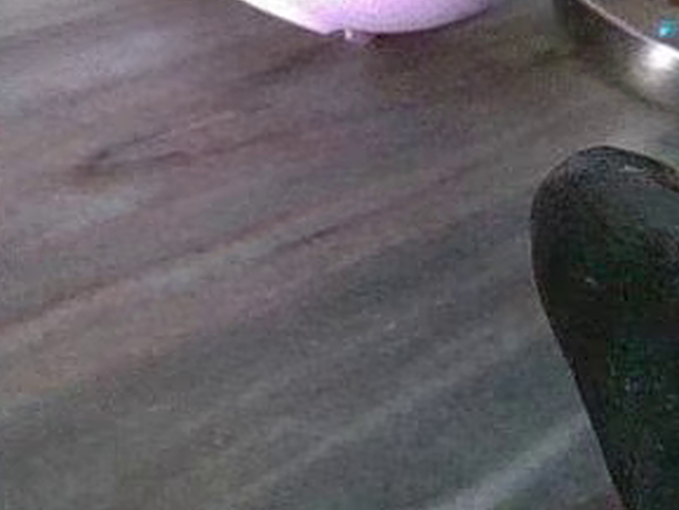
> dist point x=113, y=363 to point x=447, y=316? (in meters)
I get 0.074 meters.
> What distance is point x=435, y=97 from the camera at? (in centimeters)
Maybe 28.2 centimeters.
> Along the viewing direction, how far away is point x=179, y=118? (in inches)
I'd estimate 9.8 inches.
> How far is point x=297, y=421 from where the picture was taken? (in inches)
Close to 7.3 inches.
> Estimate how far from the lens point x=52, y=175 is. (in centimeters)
22.3 centimeters from the camera.
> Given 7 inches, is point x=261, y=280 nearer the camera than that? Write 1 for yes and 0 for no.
0
